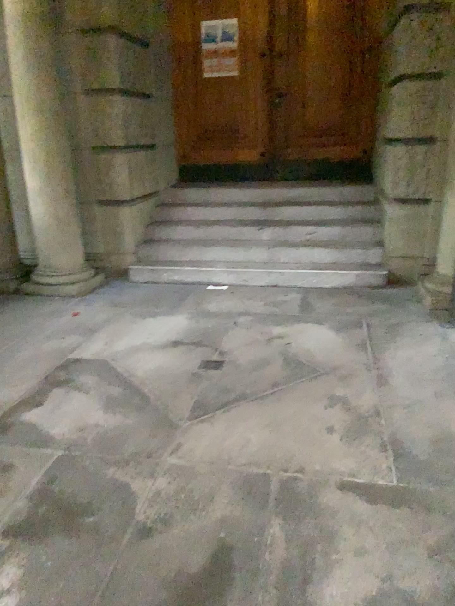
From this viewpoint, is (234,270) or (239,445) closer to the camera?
(239,445)

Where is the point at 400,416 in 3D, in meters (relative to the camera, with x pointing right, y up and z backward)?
(0.88, -0.61, -2.54)

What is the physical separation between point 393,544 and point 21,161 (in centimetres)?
406

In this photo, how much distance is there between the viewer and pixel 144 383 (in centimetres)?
296

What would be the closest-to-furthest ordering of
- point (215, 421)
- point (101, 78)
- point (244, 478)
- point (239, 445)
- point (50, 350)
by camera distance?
point (244, 478)
point (239, 445)
point (215, 421)
point (50, 350)
point (101, 78)

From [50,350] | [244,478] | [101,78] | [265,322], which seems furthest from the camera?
[101,78]

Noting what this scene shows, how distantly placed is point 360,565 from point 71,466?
4.17ft

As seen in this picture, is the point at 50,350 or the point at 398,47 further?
the point at 398,47

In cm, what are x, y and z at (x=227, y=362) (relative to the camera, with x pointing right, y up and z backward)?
(1, -42, -322)

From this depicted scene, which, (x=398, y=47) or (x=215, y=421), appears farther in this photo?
(x=398, y=47)

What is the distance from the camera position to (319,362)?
125 inches

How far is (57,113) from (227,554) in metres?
4.07

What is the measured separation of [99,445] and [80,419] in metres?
0.29

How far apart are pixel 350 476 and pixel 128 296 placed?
2917mm

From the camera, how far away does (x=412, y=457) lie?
2213mm

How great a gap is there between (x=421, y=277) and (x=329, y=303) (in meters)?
0.90

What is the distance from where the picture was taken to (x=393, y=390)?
281cm

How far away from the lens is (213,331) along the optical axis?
3.72 metres

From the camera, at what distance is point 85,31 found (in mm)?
4543

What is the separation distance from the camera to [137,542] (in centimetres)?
179

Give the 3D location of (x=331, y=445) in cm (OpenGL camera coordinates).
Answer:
(49, -69, -233)

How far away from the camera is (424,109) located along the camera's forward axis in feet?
13.7

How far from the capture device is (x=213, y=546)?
1.76 metres
